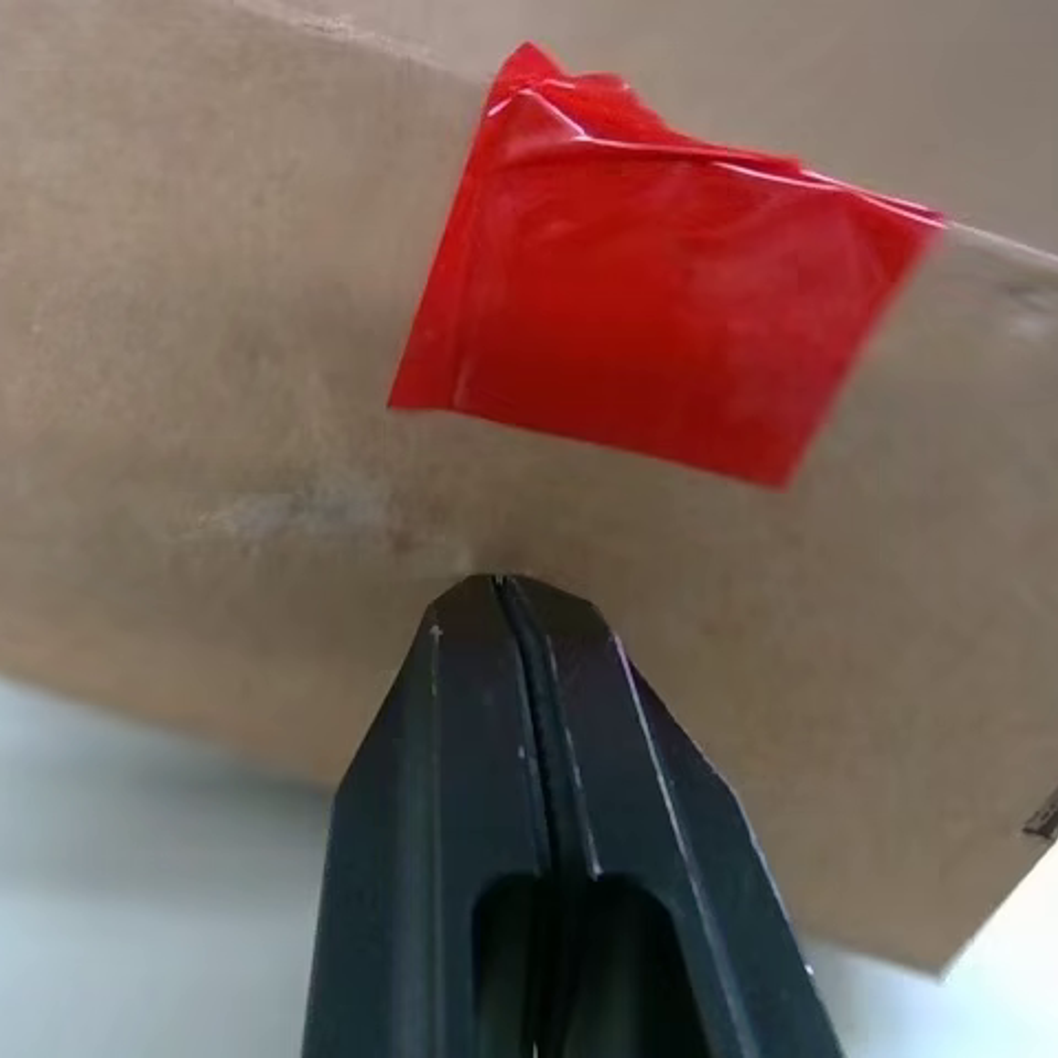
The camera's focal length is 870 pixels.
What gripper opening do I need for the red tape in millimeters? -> Approximately 40mm.
